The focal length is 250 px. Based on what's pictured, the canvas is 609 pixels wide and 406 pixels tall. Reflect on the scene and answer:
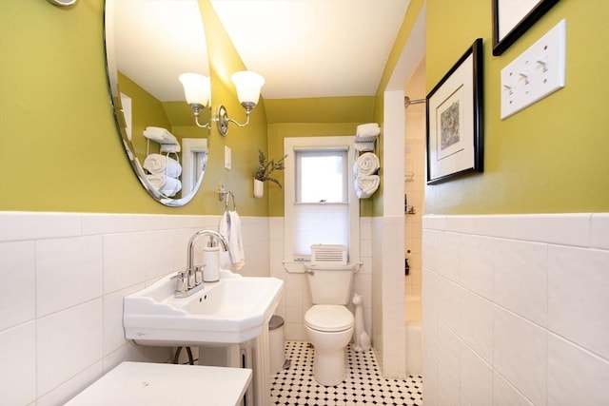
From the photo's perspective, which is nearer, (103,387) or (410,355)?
(103,387)

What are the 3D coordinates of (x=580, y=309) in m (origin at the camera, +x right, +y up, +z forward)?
(0.47, -0.18, 0.43)

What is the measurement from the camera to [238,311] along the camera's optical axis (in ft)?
3.65

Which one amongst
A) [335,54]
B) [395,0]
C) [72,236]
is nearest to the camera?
[72,236]

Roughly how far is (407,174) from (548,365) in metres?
2.23

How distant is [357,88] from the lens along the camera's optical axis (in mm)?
2227

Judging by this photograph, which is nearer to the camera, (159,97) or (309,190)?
(159,97)

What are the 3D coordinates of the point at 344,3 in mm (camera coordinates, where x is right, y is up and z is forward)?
(215, 1062, 1341)

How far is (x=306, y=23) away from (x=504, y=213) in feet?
4.79

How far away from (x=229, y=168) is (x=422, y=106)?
76.6 inches

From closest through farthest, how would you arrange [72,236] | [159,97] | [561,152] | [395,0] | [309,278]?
[561,152] → [72,236] → [159,97] → [395,0] → [309,278]

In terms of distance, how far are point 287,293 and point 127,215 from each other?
75.5 inches

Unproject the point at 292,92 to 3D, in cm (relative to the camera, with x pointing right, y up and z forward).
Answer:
(-11, 100, 228)

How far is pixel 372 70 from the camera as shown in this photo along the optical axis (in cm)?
197

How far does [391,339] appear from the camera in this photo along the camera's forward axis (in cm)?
189

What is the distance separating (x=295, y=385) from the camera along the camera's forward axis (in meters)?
1.78

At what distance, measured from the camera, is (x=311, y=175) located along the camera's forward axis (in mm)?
2613

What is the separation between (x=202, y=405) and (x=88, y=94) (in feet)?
2.69

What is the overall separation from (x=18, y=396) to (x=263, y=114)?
2.25 m

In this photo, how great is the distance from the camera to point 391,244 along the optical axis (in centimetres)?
191

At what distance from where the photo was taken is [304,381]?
182 centimetres

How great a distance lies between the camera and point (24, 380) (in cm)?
51

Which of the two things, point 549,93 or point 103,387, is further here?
point 103,387
